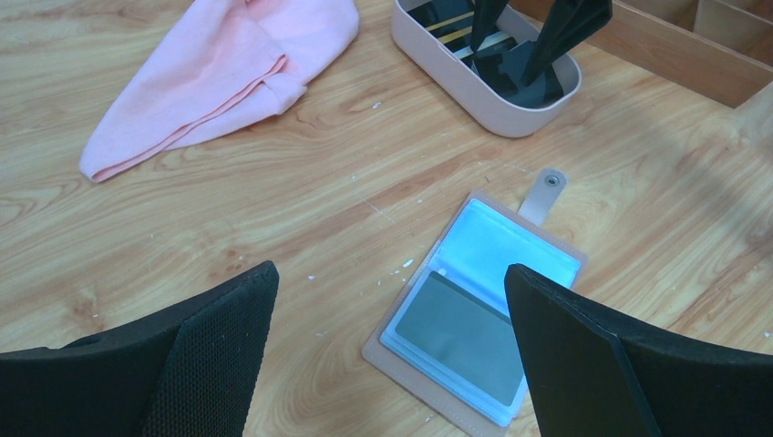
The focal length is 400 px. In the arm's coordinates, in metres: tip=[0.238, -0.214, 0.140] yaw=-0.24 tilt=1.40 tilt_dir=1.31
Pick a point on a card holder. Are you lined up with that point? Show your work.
Card holder: pixel (441, 345)
Spot straight below the gripper: (367, 346)
Offset right in the image ≈ 0.047 m
Offset up in the image ≈ 0.001 m
Image right, in the arm's axes = (cos(yaw), sin(yaw)) = (cos(-0.24), sin(-0.24)) = (0.971, -0.238)
Image up, in the arm's axes = (-sin(yaw), cos(yaw)) = (0.238, 0.971)
Move = offset right · image right + offset up · image up = 0.047 · (0.971, -0.238) + 0.001 · (0.238, 0.971) = (0.046, -0.010) m
Target = tip + move = (0.238, -0.214) + (0.046, -0.010) = (0.284, -0.224) m
Length of the move = √(0.046² + (-0.010)²) = 0.047 m
Lined up (within 0.02 m)? 0.047 ≥ 0.02, so no
